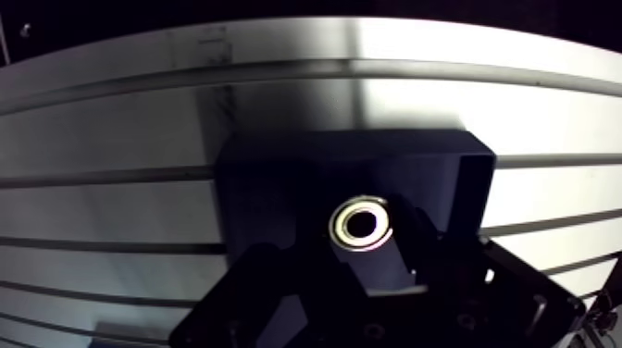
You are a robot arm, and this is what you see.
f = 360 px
Give the depth of the bearing @ (363, 222) relative to the camera. Tell me briefly.
=> Looks like 17.7 cm.
The bearing @ (363, 222) from the point at (191, 90), distance? Tell me briefly.
=> 10.7 cm or so.
What's the camera's distance to the dark tray @ (471, 176)? Tell me briefly.
=> Roughly 16.3 cm from the viewpoint.
